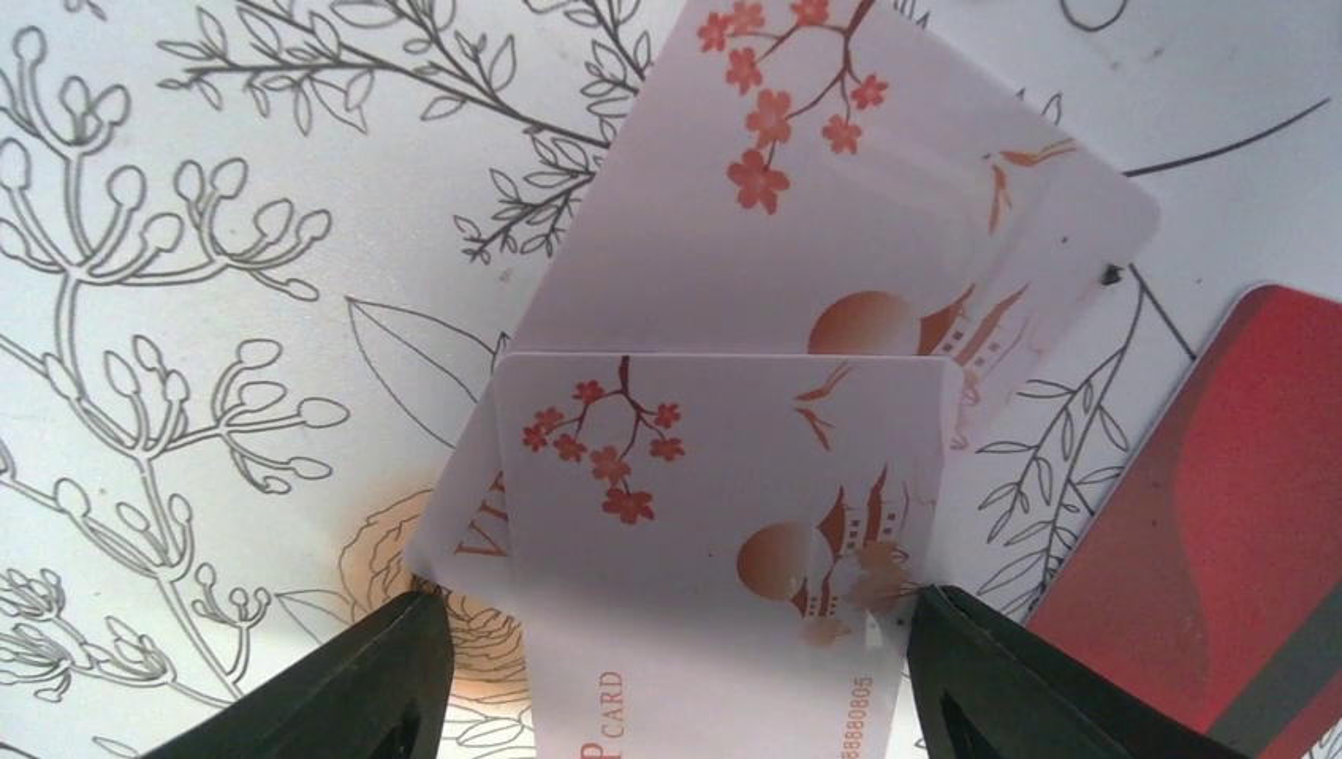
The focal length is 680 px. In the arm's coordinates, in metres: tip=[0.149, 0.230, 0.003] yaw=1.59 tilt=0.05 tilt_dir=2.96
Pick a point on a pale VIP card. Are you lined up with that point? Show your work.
Pale VIP card: pixel (724, 478)
Spot straight below the gripper: (687, 627)
Error right in the picture ≈ 0.004 m
Error up in the picture ≈ 0.024 m
Picture right, in the arm's axes = (cos(yaw), sin(yaw)) = (cos(1.59), sin(1.59)) = (-0.019, 1.000)
Picture up, in the arm's axes = (-sin(yaw), cos(yaw)) = (-1.000, -0.019)
Move = error right × picture right + error up × picture up = 0.004 × (-0.019, 1.000) + 0.024 × (-1.000, -0.019) = (-0.024, 0.004) m
Goal = tip + move = (0.149, 0.230) + (-0.024, 0.004) = (0.125, 0.234) m
Distance to move = √((-0.024)² + 0.004²) = 0.024 m
Lined up (within 0.02 m)? 0.024 ≥ 0.02, so no
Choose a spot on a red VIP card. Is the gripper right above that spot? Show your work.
Red VIP card: pixel (1190, 604)
Spot straight below the gripper: (687, 627)
Error right in the picture ≈ 0.069 m
Error up in the picture ≈ 0.003 m
Picture right, in the arm's axes = (cos(yaw), sin(yaw)) = (cos(1.59), sin(1.59)) = (-0.019, 1.000)
Picture up, in the arm's axes = (-sin(yaw), cos(yaw)) = (-1.000, -0.019)
Move = error right × picture right + error up × picture up = 0.069 × (-0.019, 1.000) + 0.003 × (-1.000, -0.019) = (-0.004, 0.069) m
Goal = tip + move = (0.149, 0.230) + (-0.004, 0.069) = (0.145, 0.299) m
Distance to move = √((-0.004)² + 0.069²) = 0.069 m
Lined up (within 0.02 m)? 0.069 ≥ 0.02, so no
